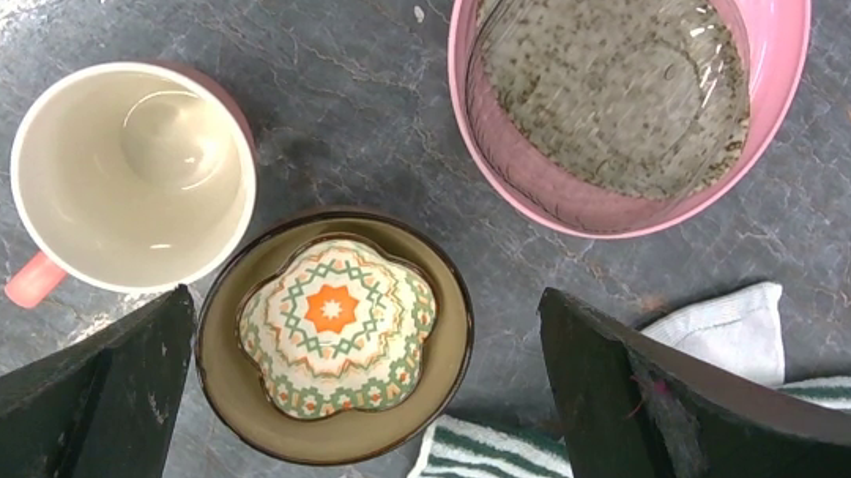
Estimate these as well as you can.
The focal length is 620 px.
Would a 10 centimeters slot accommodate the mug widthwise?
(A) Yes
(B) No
A
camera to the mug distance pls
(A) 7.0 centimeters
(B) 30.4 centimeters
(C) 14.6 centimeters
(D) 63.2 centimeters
B
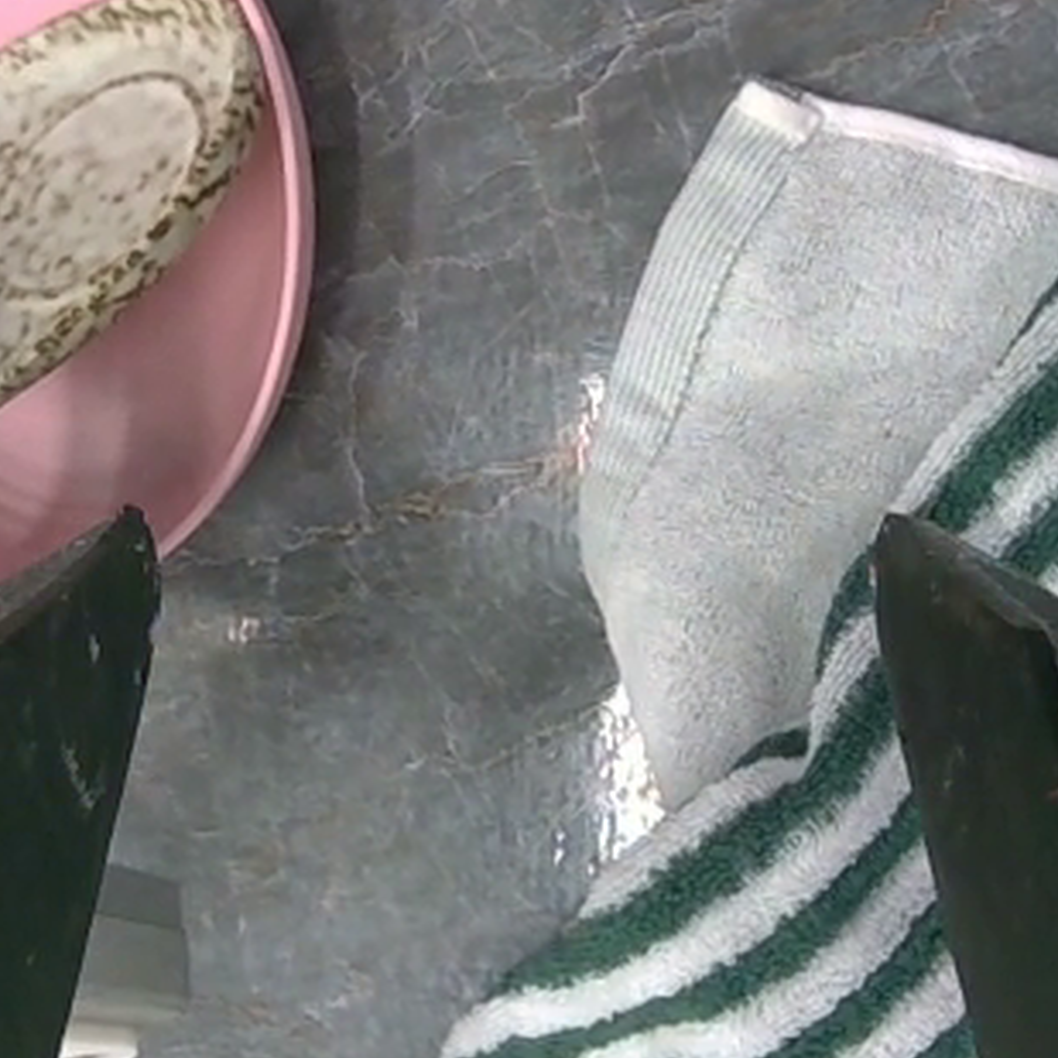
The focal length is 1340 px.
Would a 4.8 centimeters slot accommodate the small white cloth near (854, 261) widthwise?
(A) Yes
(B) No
B
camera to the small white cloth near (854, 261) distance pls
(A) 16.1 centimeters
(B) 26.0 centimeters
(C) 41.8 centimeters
B
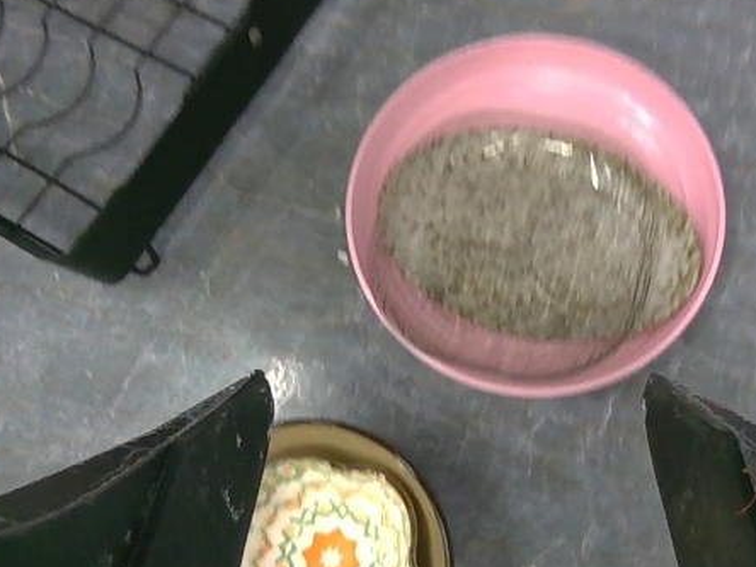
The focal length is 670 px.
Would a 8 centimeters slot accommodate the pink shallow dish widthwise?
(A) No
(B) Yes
A
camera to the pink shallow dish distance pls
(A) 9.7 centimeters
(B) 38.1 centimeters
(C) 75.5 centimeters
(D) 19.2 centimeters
B
